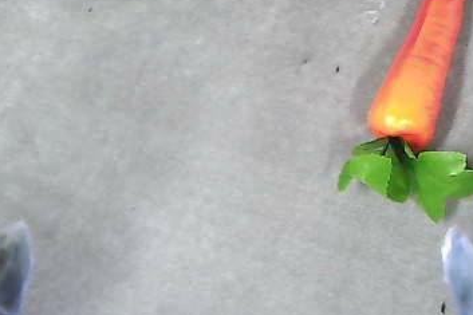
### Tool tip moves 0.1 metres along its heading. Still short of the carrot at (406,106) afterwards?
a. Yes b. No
a

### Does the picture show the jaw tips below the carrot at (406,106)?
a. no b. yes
b

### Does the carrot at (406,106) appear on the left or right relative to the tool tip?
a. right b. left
a

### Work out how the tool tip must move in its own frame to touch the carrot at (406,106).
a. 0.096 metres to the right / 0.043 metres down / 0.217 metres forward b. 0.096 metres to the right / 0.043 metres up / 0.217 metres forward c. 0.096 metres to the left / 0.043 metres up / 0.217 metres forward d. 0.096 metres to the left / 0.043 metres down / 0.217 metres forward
a

